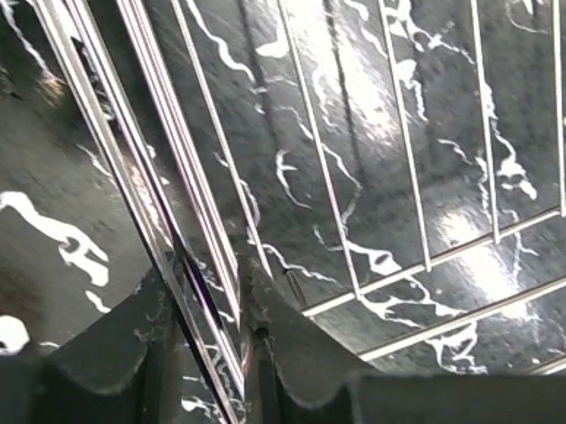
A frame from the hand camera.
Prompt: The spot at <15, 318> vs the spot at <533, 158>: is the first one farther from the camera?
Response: No

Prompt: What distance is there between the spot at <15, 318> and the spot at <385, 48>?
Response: The distance is about 176 millimeters.

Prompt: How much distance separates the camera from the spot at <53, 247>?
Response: About 208 millimeters.

